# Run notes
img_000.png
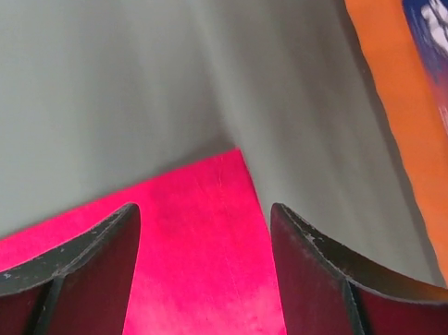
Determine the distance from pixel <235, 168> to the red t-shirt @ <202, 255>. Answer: The segment joining pixel <235, 168> and the red t-shirt @ <202, 255> has a length of 1.7 in.
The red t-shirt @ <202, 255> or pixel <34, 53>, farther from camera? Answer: Checking the red t-shirt @ <202, 255> against pixel <34, 53>, the farther from the camera turns out to be the red t-shirt @ <202, 255>.
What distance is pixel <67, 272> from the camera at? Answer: Relative to the camera, pixel <67, 272> sits at a depth of 3.0 in.
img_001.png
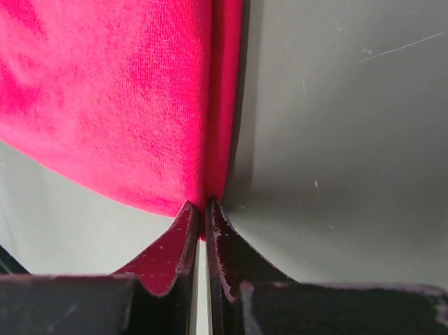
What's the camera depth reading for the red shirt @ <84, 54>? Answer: Seen from the camera, the red shirt @ <84, 54> lies at a depth of 5.6 in.
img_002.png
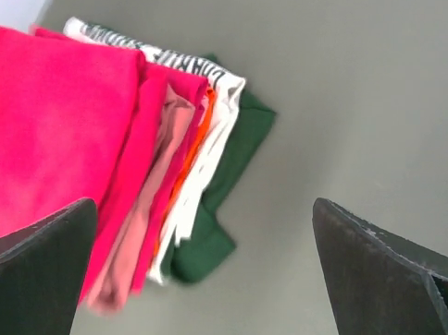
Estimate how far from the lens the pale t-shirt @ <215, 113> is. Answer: Along the camera's viewing axis, the pale t-shirt @ <215, 113> is 13.9 in out.
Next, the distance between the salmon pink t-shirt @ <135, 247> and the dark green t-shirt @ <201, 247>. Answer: Between the salmon pink t-shirt @ <135, 247> and the dark green t-shirt @ <201, 247>, the distance is 2.8 in.
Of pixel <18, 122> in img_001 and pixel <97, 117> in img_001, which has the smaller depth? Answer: Between pixel <18, 122> in img_001 and pixel <97, 117> in img_001, the one that comes first in depth is pixel <97, 117> in img_001.
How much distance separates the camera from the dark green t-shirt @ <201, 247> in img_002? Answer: Along the camera's viewing axis, the dark green t-shirt @ <201, 247> in img_002 is 13.9 in out.
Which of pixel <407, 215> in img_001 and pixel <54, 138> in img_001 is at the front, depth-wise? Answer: In the comparison between pixel <407, 215> in img_001 and pixel <54, 138> in img_001, the closer to the camera is pixel <407, 215> in img_001.
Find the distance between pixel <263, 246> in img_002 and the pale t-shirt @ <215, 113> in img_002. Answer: The actual distance between pixel <263, 246> in img_002 and the pale t-shirt @ <215, 113> in img_002 is close to 5.4 in.
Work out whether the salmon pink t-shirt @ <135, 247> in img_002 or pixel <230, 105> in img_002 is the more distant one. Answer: Between the salmon pink t-shirt @ <135, 247> in img_002 and pixel <230, 105> in img_002, the more distant from the lens is pixel <230, 105> in img_002.
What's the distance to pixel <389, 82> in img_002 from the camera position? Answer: From the lens, pixel <389, 82> in img_002 is about 13.2 in away.
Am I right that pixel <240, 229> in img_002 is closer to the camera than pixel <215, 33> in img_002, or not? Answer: yes
